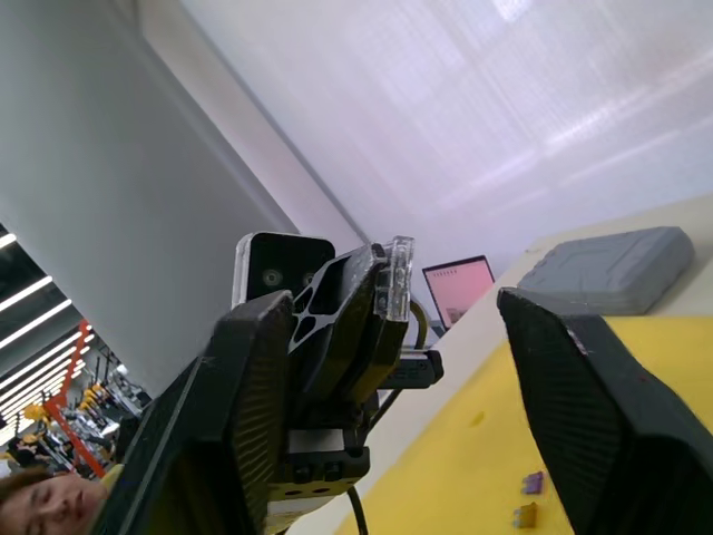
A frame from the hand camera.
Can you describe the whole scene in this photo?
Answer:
Black gripper jaws frame a tabletop with a yellow surface, where two tiny colored pieces and a grey case lie. Another device with cameras and cables stands nearby, and a laptop with a pinkish screen is farther back. Pale panels rise behind the table, and at the lower left a person's face shows in front of a busy, brightly lit room.
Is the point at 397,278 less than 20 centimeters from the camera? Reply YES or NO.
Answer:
YES
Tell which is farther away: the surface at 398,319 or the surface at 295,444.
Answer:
The surface at 295,444
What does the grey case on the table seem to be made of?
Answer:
It seems to be made of hard plastic.
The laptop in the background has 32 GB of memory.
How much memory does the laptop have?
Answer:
The laptop has 32 GB of memory.
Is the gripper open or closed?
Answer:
The gripper is open.
